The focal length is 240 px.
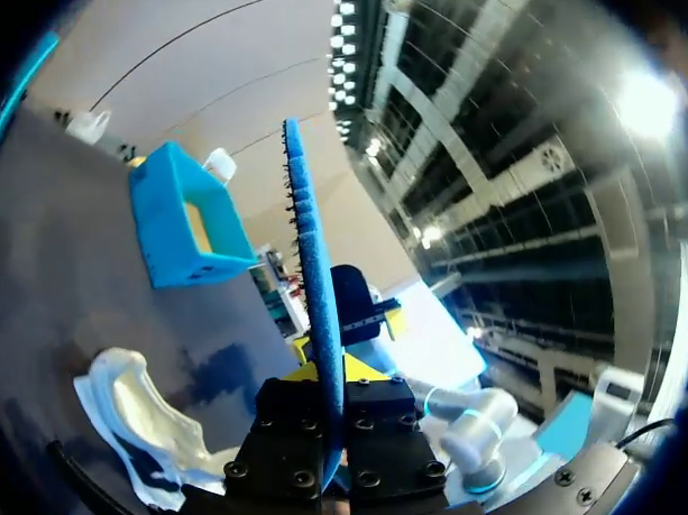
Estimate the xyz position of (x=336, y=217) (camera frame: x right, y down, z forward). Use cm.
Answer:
(-8.7, -45.1, 262.4)

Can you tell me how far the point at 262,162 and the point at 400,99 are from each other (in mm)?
4717

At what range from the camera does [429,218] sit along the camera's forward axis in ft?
20.954

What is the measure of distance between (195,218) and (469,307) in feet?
23.834

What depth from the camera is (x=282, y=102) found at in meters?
1.809

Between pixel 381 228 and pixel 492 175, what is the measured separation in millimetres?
3316

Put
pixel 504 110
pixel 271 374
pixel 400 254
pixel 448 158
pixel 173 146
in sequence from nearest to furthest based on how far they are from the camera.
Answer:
pixel 173 146
pixel 271 374
pixel 400 254
pixel 504 110
pixel 448 158

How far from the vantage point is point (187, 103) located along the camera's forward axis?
4.007 ft

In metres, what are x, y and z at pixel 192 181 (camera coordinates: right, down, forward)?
(-0.450, -0.232, 0.579)

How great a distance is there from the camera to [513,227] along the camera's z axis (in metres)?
4.039

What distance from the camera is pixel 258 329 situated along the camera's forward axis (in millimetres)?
807

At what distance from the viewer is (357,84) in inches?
209.89

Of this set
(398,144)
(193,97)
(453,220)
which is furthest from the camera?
(398,144)

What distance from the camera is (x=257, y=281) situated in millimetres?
1888

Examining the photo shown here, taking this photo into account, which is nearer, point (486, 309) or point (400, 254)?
point (400, 254)

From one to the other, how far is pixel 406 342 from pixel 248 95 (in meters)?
2.482

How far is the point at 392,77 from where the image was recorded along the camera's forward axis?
15.064 feet

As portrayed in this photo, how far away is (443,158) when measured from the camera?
4969 mm

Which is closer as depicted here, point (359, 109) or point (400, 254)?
point (400, 254)

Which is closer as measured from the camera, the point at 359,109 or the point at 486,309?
the point at 486,309

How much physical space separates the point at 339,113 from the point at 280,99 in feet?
17.317

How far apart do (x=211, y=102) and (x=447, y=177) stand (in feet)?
17.185

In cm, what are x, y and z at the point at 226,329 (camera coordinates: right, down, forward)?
(-32.8, 19.9, 58.3)
